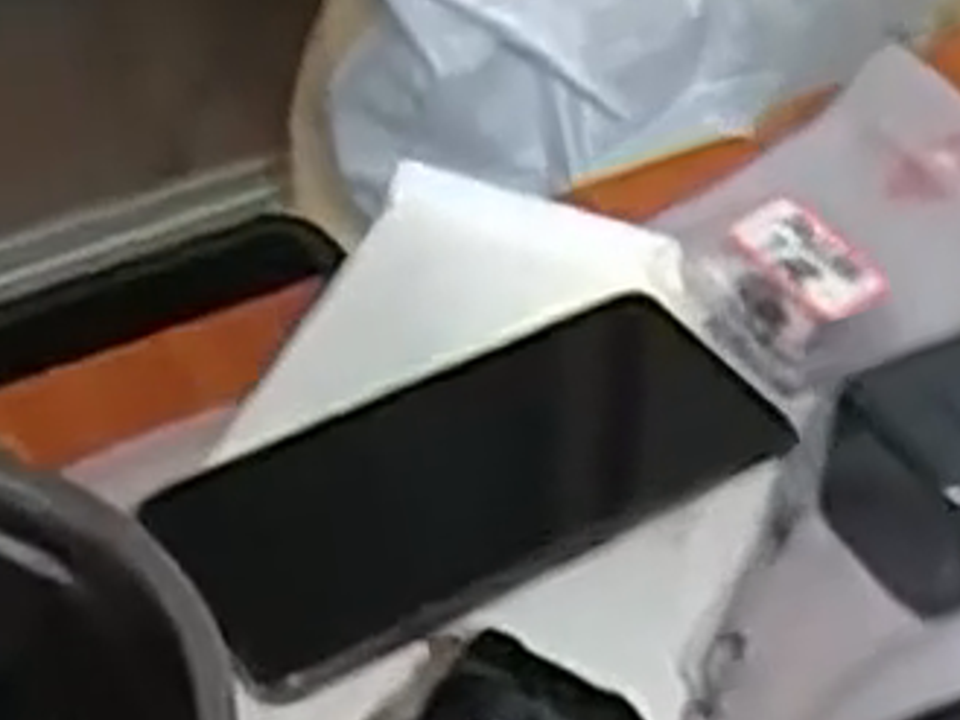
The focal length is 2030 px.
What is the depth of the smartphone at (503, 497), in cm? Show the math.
Edge pixels: (206, 605), (715, 352)
Real span parallel to the image plane ≈ 15.5 cm
Apparent span = √((715 - 206)² + (605 - 352)²) = 568 px
Depth = focal length · real span / apparent span = 2030 · 15.5 / 568 = 55.4 cm
